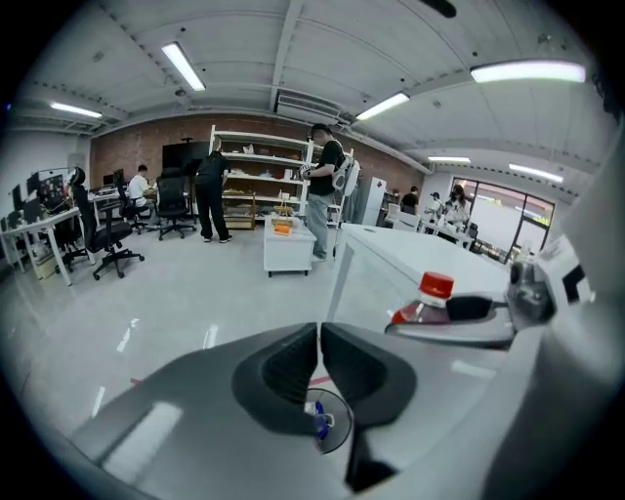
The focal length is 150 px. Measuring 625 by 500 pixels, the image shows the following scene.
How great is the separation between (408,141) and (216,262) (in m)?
5.17

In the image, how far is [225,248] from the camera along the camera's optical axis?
1843 millimetres

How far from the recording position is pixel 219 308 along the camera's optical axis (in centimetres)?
95.9

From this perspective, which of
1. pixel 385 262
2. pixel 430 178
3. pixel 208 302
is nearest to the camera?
pixel 385 262

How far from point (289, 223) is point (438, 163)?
5.64m

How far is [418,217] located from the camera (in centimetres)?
132.6

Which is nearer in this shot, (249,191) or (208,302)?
(208,302)

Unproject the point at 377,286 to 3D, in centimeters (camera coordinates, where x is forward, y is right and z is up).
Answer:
(161.8, 69.4, -43.1)

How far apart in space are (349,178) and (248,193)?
2302 mm

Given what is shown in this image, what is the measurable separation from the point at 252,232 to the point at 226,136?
211.1 cm

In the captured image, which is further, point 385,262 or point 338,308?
point 338,308

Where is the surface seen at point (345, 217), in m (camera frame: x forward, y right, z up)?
(3.791, 0.727, 0.853)

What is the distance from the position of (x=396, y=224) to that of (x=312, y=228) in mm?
1026

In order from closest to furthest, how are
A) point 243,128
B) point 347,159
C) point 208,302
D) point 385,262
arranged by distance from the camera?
point 385,262, point 208,302, point 347,159, point 243,128

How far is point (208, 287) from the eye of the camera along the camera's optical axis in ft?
3.68

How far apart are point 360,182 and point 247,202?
9.737 ft

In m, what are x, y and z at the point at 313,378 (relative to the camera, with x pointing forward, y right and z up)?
(0.659, -0.020, -0.710)

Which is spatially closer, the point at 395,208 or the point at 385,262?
the point at 385,262

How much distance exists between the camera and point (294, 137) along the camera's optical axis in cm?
300.8

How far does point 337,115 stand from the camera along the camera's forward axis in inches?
97.87

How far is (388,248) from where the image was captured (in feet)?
1.36

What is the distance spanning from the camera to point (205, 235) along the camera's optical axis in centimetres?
192.6

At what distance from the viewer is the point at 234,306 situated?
1017 mm
